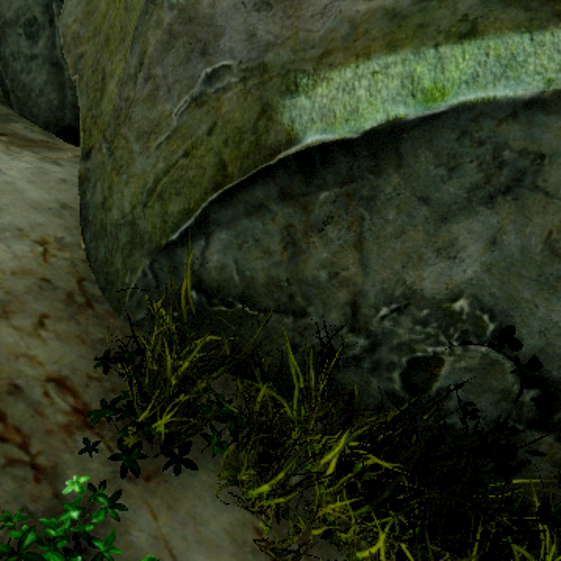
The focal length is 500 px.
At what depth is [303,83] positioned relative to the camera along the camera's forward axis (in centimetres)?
217

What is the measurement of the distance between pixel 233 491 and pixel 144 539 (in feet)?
1.36

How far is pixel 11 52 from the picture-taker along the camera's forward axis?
14.5 ft

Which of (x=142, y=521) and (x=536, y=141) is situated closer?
(x=142, y=521)

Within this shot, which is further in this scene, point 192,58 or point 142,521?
point 192,58

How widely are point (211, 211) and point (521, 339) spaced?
52.9 inches

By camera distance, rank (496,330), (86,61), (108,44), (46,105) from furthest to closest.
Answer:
(46,105) > (86,61) > (108,44) > (496,330)

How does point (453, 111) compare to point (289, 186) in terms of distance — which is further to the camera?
point (289, 186)

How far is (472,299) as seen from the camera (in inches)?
84.6

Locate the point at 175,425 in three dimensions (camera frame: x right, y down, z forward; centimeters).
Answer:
(-43, 60, 196)

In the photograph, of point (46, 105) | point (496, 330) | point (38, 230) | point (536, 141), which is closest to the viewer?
point (536, 141)

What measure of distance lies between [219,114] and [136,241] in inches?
26.2

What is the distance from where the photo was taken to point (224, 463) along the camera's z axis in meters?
1.75

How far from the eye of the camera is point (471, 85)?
6.36 feet

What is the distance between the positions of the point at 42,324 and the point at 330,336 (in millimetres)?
1296

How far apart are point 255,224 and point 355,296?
54 centimetres

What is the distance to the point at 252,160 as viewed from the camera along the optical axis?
2153 millimetres

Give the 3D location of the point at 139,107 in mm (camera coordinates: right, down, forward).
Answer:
(-698, -823, 2495)

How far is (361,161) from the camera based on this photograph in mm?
2116

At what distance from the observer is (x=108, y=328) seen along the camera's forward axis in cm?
225

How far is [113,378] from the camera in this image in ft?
6.60

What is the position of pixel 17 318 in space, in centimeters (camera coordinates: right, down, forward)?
(-116, 16, 204)

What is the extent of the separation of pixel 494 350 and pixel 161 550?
4.91ft
